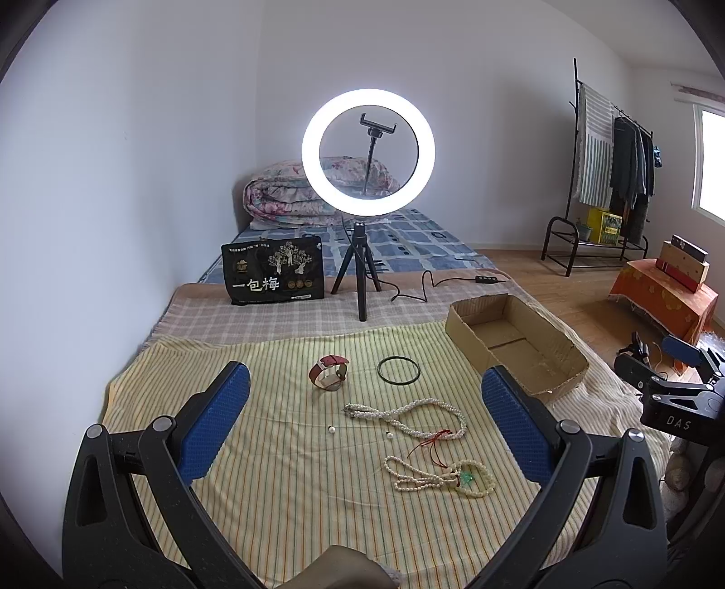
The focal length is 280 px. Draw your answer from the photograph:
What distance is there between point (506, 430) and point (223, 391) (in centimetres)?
10.0

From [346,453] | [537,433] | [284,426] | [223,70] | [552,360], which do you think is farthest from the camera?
[223,70]

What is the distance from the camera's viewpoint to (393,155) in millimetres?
1635

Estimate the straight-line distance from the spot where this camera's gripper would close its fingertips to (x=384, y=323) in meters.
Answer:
0.440

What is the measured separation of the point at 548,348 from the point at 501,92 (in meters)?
1.917

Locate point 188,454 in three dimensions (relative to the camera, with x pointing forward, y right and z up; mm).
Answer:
(57, -50, -48)

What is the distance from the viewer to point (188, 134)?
624mm

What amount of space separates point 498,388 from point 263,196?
1.265 metres

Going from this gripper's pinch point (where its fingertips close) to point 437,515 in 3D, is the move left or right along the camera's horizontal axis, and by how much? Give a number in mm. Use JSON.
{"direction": "right", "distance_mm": 82}

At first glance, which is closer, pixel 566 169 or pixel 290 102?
pixel 290 102

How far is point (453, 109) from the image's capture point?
1518mm

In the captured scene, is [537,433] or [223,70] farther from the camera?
[223,70]

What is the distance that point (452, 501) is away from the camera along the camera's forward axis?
0.778 feet

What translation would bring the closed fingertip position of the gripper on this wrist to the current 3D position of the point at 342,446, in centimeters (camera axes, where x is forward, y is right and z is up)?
(18.3, -2.6, -16.9)

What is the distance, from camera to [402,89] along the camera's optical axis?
4.700 feet

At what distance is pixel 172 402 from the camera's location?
1.090ft

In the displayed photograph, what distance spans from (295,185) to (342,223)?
29.0cm

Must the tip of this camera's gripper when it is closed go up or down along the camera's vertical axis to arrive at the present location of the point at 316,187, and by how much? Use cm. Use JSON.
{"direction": "up", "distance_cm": 22.4}

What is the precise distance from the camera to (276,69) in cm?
126.2

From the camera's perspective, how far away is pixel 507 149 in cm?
166.9

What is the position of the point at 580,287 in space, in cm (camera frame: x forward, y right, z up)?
(145.3, 144.3, -1.3)

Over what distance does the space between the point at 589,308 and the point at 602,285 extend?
542 mm

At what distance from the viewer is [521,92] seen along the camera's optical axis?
1.451 m

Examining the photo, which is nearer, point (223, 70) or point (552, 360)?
point (552, 360)

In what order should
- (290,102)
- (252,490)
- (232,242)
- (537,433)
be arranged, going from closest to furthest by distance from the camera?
(537,433), (252,490), (232,242), (290,102)

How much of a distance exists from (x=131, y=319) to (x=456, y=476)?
2.050ft

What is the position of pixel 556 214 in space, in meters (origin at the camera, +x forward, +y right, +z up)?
(1.946, 1.673, 0.620)
